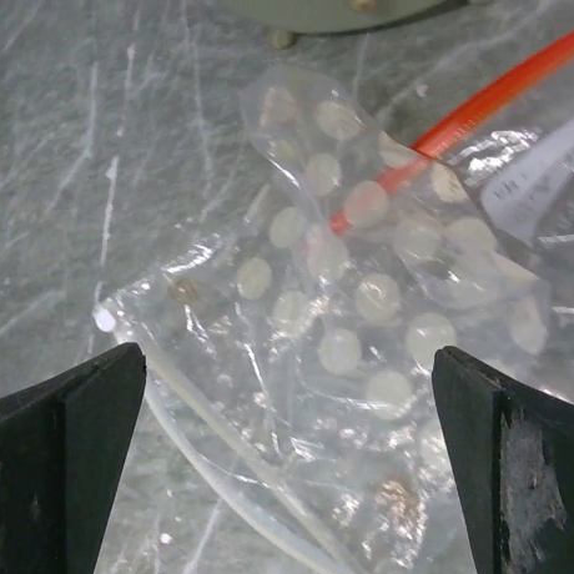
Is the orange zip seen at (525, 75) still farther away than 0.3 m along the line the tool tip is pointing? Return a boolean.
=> false
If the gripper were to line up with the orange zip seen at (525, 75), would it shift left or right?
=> right
